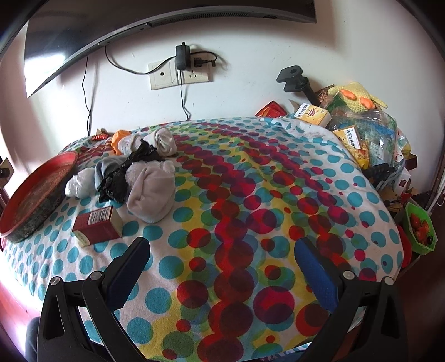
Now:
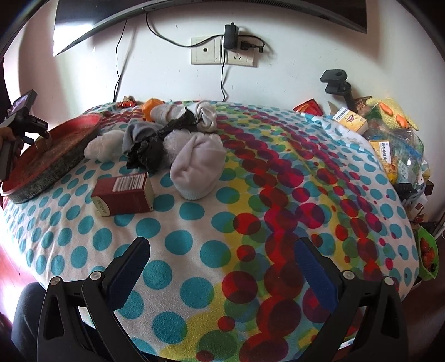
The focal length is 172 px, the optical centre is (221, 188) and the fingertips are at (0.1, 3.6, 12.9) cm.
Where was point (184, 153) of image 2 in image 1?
[137, 184]
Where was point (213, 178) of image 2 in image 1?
[165, 202]
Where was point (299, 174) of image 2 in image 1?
[251, 182]
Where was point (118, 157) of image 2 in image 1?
[94, 192]
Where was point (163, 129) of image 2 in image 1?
[125, 163]
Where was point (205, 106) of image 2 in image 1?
[161, 133]
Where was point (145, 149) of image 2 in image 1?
[110, 184]
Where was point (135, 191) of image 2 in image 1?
[104, 222]
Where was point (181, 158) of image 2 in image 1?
[134, 190]
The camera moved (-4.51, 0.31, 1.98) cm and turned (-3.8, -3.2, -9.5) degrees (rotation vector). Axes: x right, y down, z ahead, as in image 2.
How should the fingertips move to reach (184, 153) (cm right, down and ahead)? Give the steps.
Same point in image 1: (137, 184)
Lens distortion: too large to triangulate
Estimated depth ~ 15.5 cm
Right of the camera ~ -3.5 cm
Down from the camera ~ -3.3 cm
Offset = (right, down, depth) - fingertips = (-3.5, -3.3, 15.5) - (0.1, 3.6, 12.9) = (-3.6, -6.9, 2.6) cm
Would closing now pinch that exact spot? no
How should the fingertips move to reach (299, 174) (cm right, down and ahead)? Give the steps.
Same point in image 1: (251, 182)
Lens distortion: too large to triangulate
Estimated depth ~ 20.5 cm
Right of the camera ~ 10.0 cm
Down from the camera ~ -1.9 cm
Offset = (right, down, depth) - fingertips = (10.0, -1.9, 20.5) - (0.1, 3.6, 12.9) = (9.9, -5.5, 7.6) cm
Would closing now pinch that exact spot? no
